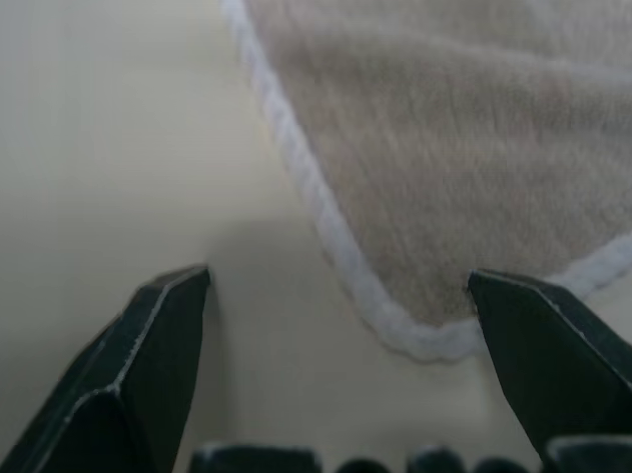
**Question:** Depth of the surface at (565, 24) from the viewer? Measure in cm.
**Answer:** About 14.1 centimetres.

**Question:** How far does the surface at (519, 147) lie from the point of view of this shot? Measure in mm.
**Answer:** About 120 millimetres.

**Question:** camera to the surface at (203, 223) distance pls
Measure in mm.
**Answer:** About 104 millimetres.

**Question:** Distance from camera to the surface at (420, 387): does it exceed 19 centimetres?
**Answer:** No.

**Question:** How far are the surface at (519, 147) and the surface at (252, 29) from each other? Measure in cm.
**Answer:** About 9.1 centimetres.

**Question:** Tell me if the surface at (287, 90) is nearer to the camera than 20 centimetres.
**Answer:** Yes.

